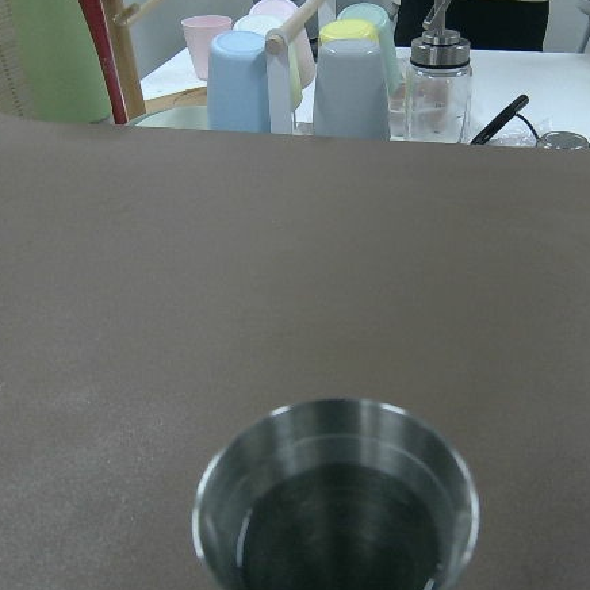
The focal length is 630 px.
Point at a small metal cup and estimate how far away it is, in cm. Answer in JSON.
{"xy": [336, 510], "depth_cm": 12.6}
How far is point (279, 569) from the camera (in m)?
0.12
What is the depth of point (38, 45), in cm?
55.9
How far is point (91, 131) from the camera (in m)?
0.54
